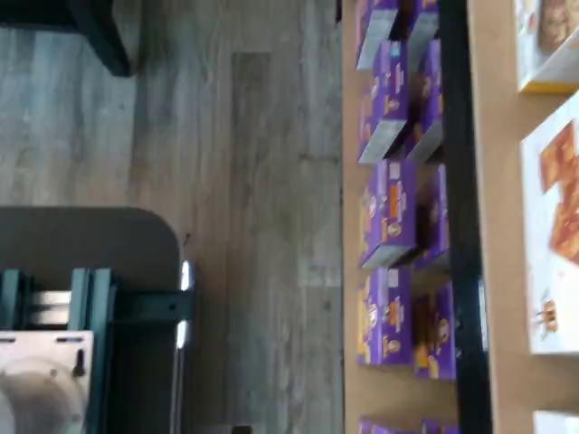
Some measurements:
<question>Where along the depth axis is pixel (252, 93), counting from the camera?
A) 648 mm
B) 1157 mm</question>
<answer>B)</answer>
<question>From where this photo was taken, how far away is pixel (4, 100)?
A) 1124 mm
B) 602 mm</question>
<answer>A)</answer>
<question>Along the viewing direction, how far away is pixel (144, 407)?
A) 971 mm
B) 678 mm
C) 474 mm
D) 1390 mm</question>
<answer>B)</answer>
<question>Determine whether pixel (522, 31) is positioned farther from the camera than pixel (109, 360).
A) Yes
B) No</question>
<answer>B)</answer>
<question>If I drew a straight line from pixel (139, 125) to pixel (144, 407), how long would it be?
A) 2478 mm
B) 636 mm
C) 1255 mm</question>
<answer>B)</answer>
<question>What's the camera depth reading for pixel (284, 346)?
A) 1028 mm
B) 1863 mm
C) 3378 mm
D) 567 mm</question>
<answer>A)</answer>
